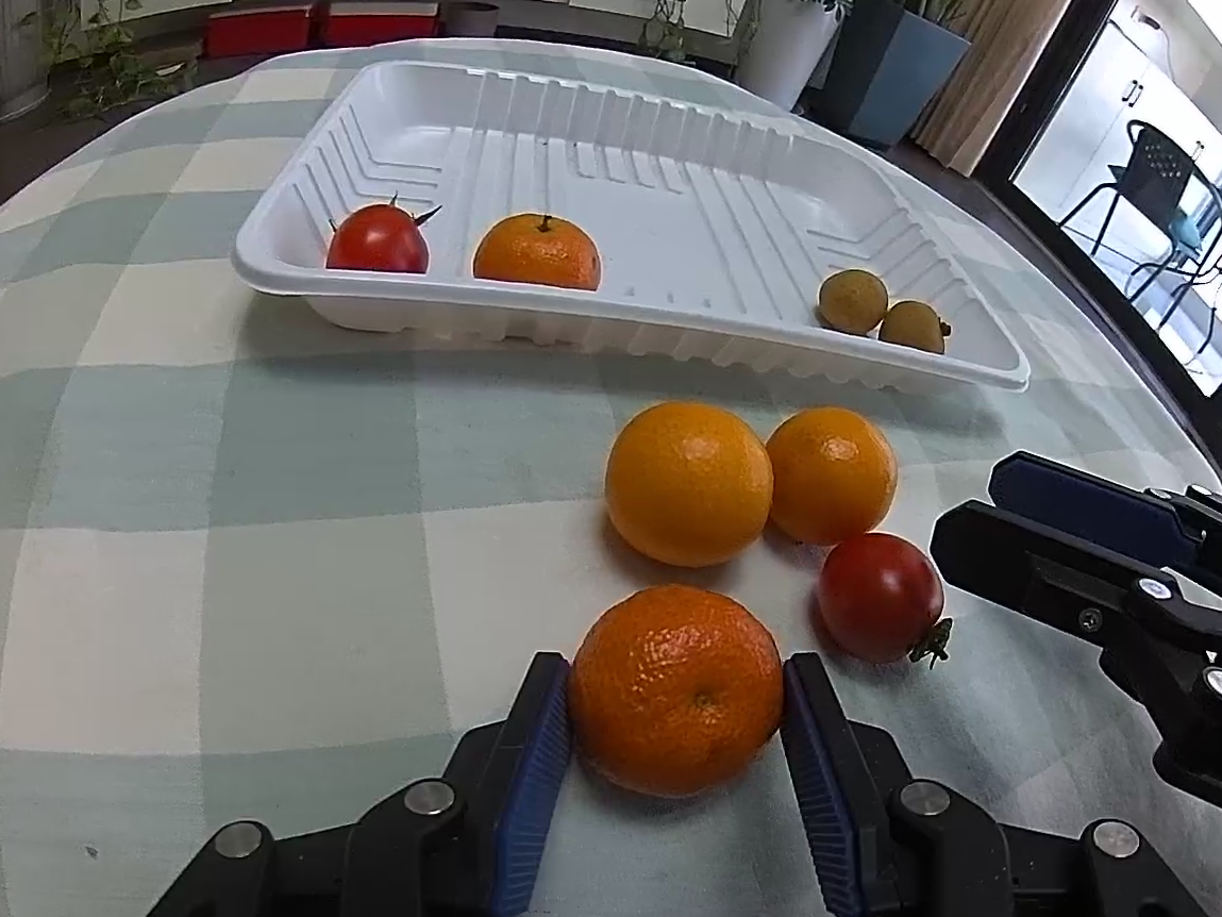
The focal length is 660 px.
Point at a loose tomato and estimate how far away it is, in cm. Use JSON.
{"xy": [880, 597], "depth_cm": 15.3}
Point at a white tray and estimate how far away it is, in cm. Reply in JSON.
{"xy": [697, 336], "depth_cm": 19.7}
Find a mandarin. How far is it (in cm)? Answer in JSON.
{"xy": [678, 687], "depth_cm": 10.3}
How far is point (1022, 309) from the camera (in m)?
0.361
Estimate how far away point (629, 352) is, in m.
0.208
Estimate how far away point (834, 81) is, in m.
1.954
